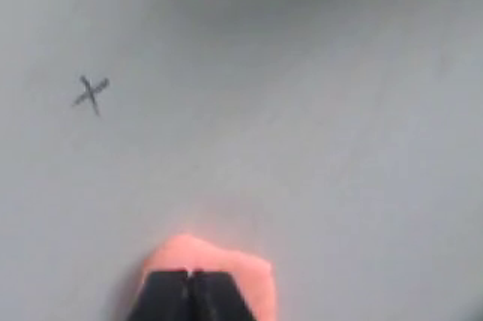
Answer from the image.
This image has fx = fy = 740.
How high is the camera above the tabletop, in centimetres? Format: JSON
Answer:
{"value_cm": 17.5}
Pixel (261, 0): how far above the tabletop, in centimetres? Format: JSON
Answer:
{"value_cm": 0.0}
